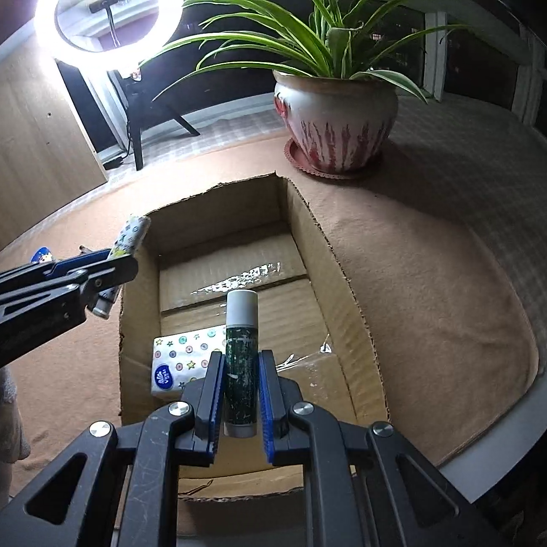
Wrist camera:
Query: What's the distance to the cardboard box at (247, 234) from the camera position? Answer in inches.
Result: 11.2 in
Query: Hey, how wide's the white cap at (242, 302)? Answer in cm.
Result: 1.5 cm
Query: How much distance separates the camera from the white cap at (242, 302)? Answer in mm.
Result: 122 mm
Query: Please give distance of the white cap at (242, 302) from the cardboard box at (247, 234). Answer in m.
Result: 0.177 m
